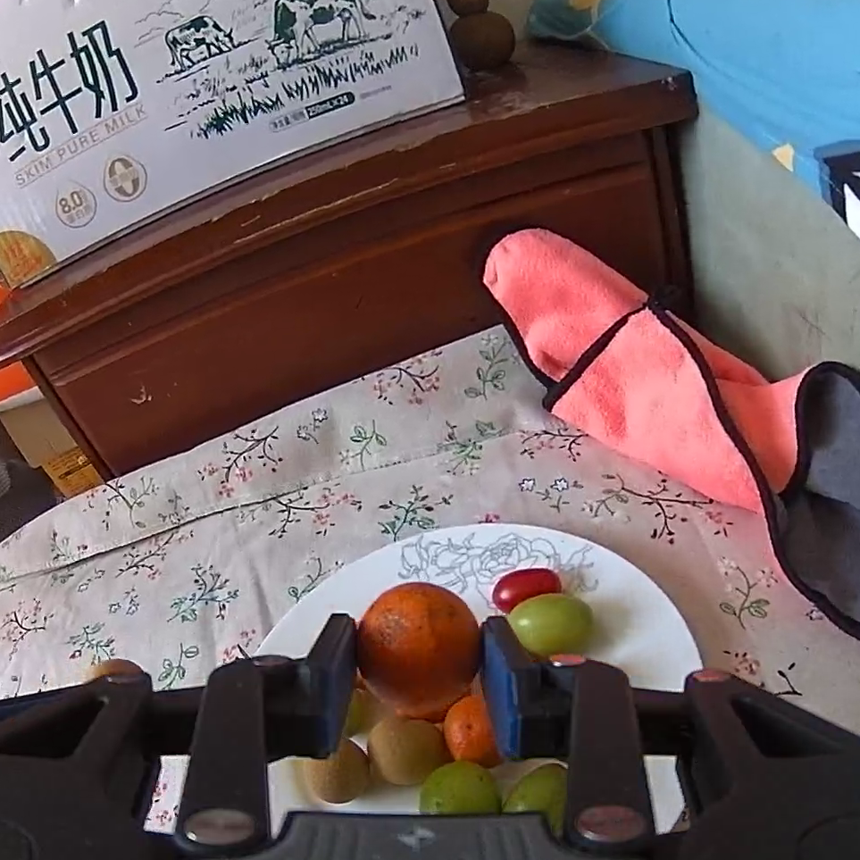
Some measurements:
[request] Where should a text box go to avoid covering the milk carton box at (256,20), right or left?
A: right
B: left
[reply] A
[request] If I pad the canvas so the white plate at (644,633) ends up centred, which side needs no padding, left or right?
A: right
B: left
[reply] B
